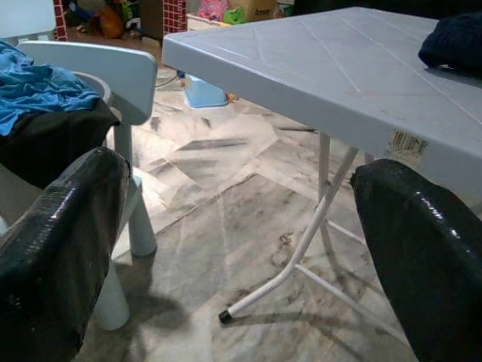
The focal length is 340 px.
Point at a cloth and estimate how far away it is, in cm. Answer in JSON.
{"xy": [454, 43], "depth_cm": 44.8}
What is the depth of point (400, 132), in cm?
33.4
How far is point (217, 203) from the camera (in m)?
1.248
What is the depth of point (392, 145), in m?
0.340
